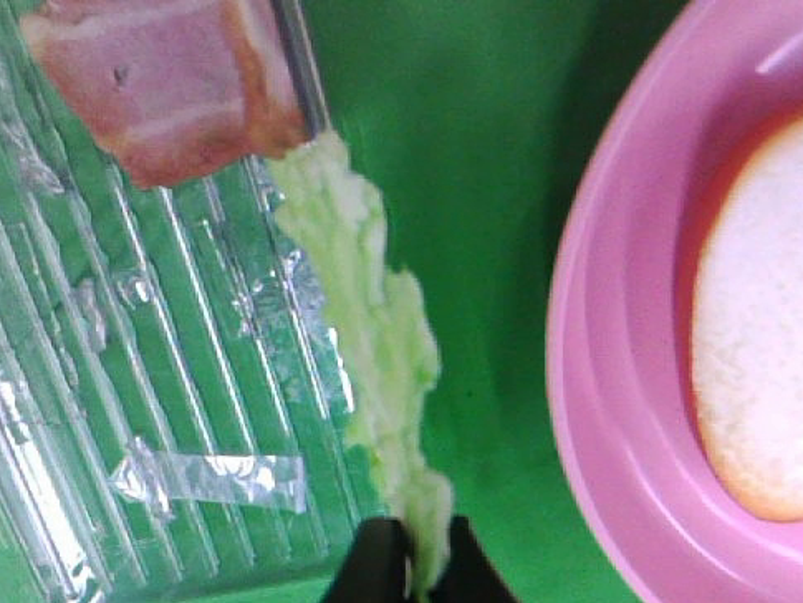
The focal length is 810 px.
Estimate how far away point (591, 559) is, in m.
0.229
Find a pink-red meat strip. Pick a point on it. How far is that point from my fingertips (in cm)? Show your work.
Where the fingertips would meet: at (406, 576), depth ≈ 12.1 cm
Pink-red meat strip: at (171, 85), depth ≈ 18.3 cm
Forward = object depth - fingertip depth = 18.3 - 12.1 = 6.2 cm
Right of the fingertips ≈ -5.2 cm
Down from the fingertips ≈ -9.3 cm
Distance = √(forward² + right² + down²) = √(6.2² + (-5.2)² + (-9.3)²) = 12.3 cm
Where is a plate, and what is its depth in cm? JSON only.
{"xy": [610, 381], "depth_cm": 19.3}
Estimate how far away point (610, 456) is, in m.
0.195
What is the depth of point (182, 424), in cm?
22.1
